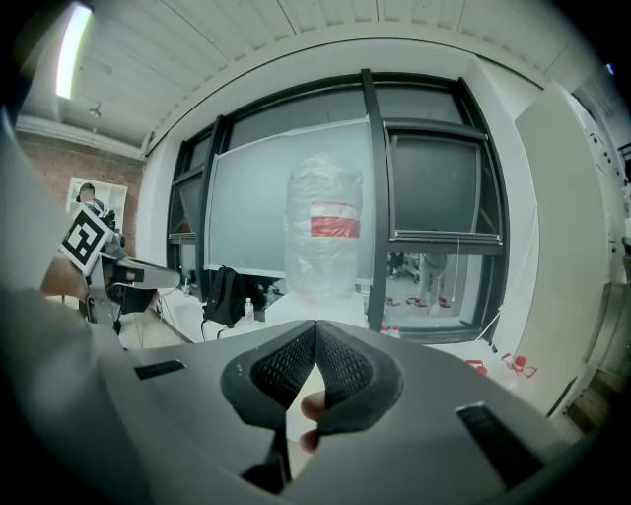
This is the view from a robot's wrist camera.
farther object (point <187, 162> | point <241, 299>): Point <187, 162>.
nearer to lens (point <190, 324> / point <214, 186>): Point <190, 324>.
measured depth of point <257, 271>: 1.21 m.
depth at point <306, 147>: 1.06 m.
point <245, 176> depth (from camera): 1.23 m.
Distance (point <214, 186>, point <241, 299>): 1.22 m.
